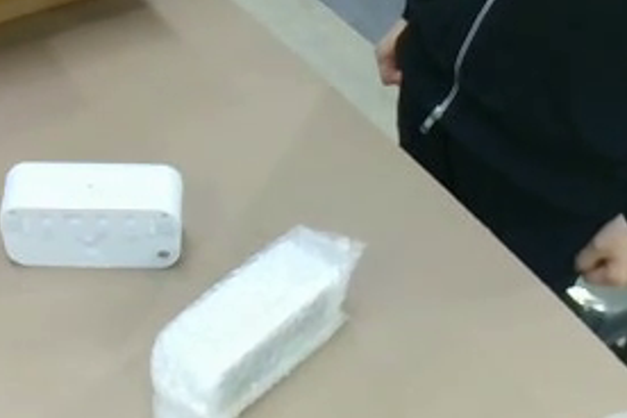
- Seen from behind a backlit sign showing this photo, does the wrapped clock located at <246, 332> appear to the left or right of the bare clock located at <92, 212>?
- left
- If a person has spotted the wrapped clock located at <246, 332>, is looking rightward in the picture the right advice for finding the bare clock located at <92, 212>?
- no
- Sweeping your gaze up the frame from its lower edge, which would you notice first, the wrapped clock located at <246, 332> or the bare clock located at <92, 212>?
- the wrapped clock
